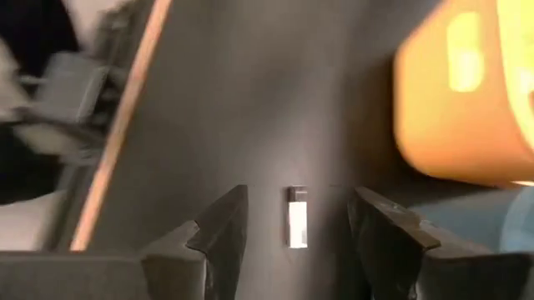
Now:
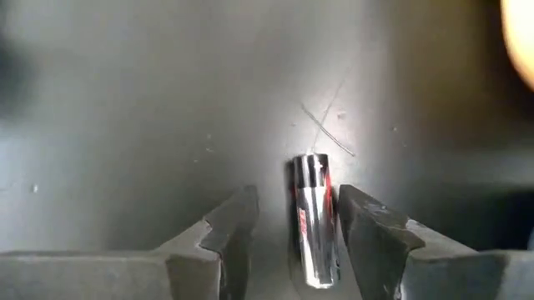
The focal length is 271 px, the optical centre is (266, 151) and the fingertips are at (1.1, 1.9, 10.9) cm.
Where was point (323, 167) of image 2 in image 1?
[306, 194]
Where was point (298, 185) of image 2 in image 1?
[291, 201]
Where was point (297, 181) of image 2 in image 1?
[291, 199]
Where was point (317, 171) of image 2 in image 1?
[303, 195]
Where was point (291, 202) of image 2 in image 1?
[283, 211]
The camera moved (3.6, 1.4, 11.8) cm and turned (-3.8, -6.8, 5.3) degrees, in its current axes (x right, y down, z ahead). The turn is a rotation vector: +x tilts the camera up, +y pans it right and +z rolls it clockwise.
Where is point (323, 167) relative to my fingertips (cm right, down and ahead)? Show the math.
Same point in image 1: (306, 194)
Lens distortion: small, but there's too little parallax to triangulate reliably
Estimated depth ≈ 10.5 cm
Right of the camera = (x − centre x) × depth / focal length = (323 − 266) × 10.5 / 271 = 2.2 cm
Down from the camera = (y − centre y) × depth / focal length = (167 − 151) × 10.5 / 271 = 0.6 cm
Offset = (right, down, depth) − fingertips = (2.2, 0.6, 10.5) − (1.1, 1.9, 10.9) = (1.1, -1.3, -0.4) cm
Is that point where the fingertips would close? maybe
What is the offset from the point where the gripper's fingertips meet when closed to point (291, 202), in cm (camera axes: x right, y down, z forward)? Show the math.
Same point in image 1: (283, 211)
Lens distortion: small
With the camera's turn undone = (283, 211) rotated by (3.8, 6.8, -5.3) degrees = (320, 190)
Parallax in x = 320 − 291 = 29 px
Pixels from centre = 320 − 266 = 54 px
Depth = (focal length × move right − pixels from centre × move ahead) / parallax = (271 × 3.6 − 54 × 11.8) / 29 = (975.6 − 637.2) / 29 = 338.4 / 29 = 11.7 cm
Right of the camera = (x − centre x) × depth / focal length = (291 − 266) × 11.7 / 271 = 1.1 cm
Down from the camera = (y − centre y) × depth / focal length = (202 − 151) × 11.7 / 271 = 2.2 cm
Offset = (right, down, depth) − fingertips = (1.1, 2.2, 11.7) − (1.1, 1.9, 10.9) = (0.0, 0.3, 0.8) cm
Is that point where the fingertips would close? maybe
